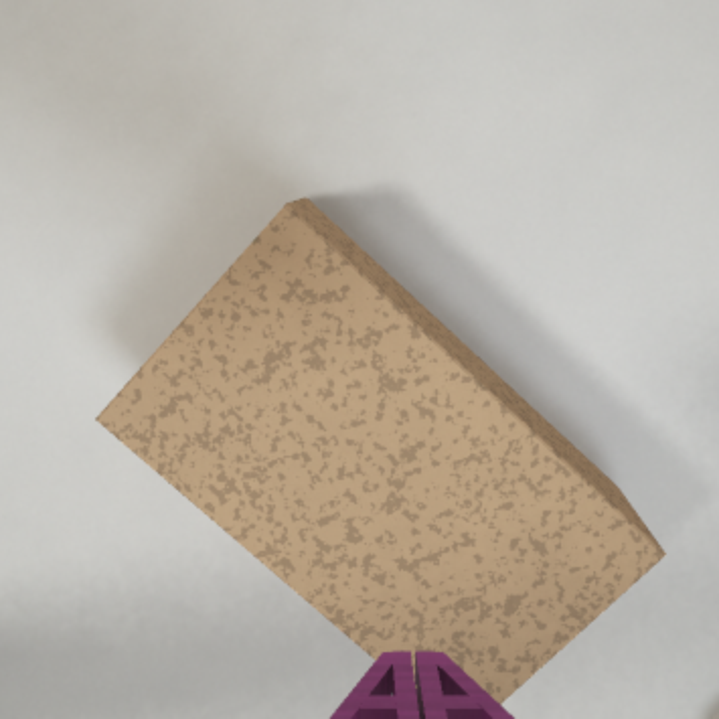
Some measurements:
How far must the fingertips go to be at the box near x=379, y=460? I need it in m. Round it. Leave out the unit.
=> 0.12
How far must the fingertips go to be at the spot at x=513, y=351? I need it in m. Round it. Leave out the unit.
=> 0.18
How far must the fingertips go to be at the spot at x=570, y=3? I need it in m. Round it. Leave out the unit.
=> 0.23
